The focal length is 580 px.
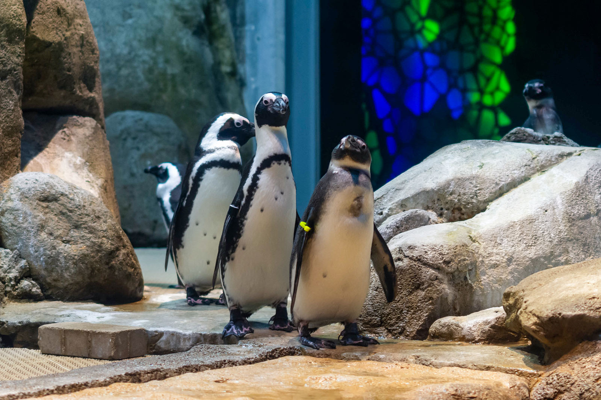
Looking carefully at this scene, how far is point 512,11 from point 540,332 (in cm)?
728

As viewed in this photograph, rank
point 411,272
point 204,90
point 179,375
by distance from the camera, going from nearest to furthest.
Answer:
point 179,375 → point 411,272 → point 204,90

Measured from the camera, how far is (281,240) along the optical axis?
11.3 feet

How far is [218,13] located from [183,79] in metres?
1.37

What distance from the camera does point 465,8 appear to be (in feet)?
29.1

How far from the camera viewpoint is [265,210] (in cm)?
336

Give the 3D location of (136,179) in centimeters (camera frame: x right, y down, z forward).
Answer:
(-287, -36, 1007)

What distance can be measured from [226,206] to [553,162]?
2.43 metres

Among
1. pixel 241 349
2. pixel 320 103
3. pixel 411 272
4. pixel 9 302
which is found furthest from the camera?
pixel 320 103

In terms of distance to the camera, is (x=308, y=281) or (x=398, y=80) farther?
(x=398, y=80)

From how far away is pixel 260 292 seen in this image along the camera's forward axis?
346 cm

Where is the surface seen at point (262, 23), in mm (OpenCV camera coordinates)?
(-632, -2967, 9641)

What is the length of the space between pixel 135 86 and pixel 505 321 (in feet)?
29.0

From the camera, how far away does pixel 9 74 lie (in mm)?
4590

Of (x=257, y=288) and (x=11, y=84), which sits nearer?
(x=257, y=288)

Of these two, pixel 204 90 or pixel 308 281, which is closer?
pixel 308 281

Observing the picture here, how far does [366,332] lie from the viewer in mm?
3508

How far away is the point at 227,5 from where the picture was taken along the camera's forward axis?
1061cm

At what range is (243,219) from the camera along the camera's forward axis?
3.39 m

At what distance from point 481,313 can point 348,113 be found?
589 centimetres

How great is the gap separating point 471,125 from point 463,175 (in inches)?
186

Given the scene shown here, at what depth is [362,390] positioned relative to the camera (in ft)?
7.26

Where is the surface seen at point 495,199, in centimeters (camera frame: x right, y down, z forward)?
(139, -1, 411)
